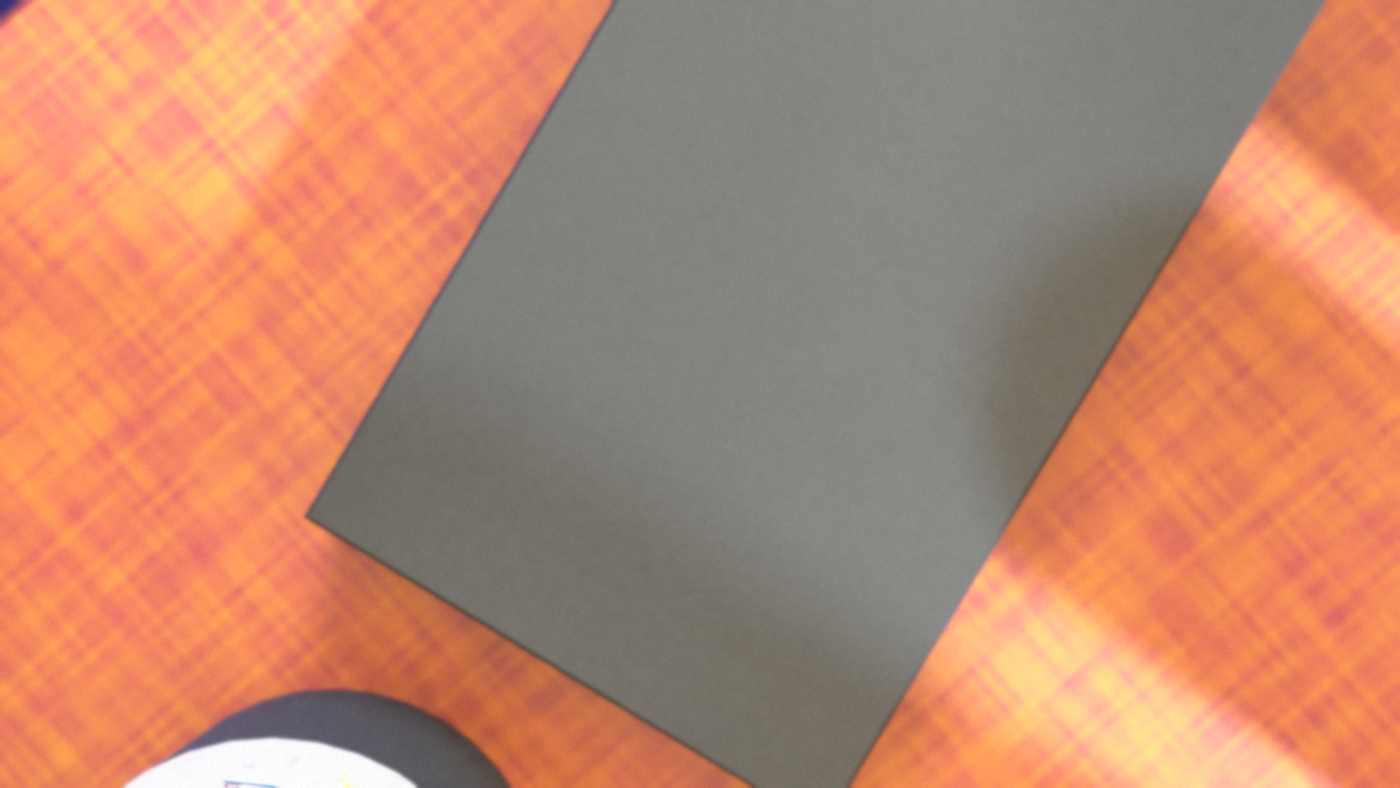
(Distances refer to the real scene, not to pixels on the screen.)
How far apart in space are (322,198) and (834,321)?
9.5 centimetres

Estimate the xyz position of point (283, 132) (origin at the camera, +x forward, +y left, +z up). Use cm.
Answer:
(27.8, 7.4, 4.6)

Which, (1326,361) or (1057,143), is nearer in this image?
(1057,143)

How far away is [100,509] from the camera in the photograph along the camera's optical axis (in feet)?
0.916

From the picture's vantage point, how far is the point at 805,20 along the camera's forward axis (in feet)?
0.826

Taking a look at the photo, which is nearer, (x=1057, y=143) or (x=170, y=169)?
(x=1057, y=143)

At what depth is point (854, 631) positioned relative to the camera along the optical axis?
25.3cm

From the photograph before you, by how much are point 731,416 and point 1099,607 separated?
79mm

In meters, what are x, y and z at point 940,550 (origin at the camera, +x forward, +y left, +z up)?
(0.252, -0.039, -0.025)

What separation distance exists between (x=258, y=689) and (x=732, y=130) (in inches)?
5.10

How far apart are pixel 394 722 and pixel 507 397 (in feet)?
0.195

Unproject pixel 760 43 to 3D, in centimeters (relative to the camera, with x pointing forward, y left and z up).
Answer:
(25.2, -1.0, 5.6)

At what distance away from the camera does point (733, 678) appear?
0.253 m

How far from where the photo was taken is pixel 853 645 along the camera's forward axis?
0.253 m

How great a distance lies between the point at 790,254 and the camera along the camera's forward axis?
252mm

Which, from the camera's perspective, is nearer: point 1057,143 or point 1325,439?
point 1057,143

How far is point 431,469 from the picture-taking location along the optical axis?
253 millimetres

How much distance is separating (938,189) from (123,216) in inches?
5.64

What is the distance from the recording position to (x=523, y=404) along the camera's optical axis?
25.2 centimetres

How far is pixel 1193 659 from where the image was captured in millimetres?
279

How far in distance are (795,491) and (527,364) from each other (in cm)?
4.8
